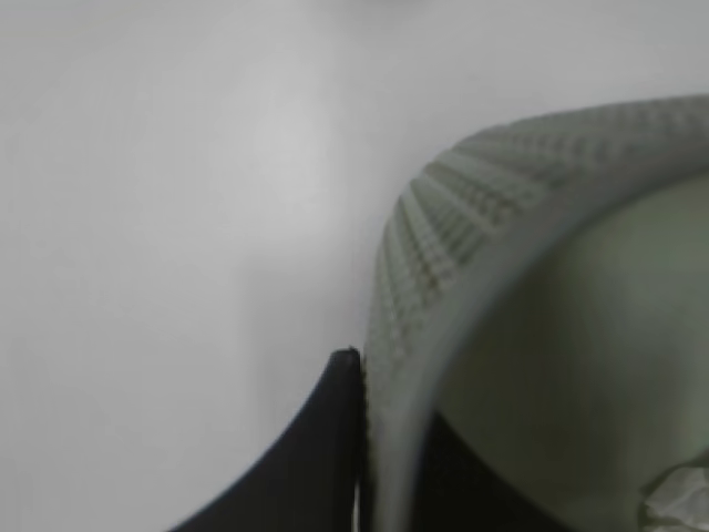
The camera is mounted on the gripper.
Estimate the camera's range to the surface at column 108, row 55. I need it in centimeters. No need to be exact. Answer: 21 cm.
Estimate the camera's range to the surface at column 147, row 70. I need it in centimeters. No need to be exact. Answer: 21 cm.
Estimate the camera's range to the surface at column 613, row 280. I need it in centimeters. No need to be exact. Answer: 17 cm.
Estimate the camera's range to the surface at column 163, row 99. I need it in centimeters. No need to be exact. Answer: 22 cm.
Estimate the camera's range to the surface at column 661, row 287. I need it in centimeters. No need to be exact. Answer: 17 cm.
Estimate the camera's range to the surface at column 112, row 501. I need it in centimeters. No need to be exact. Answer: 25 cm.
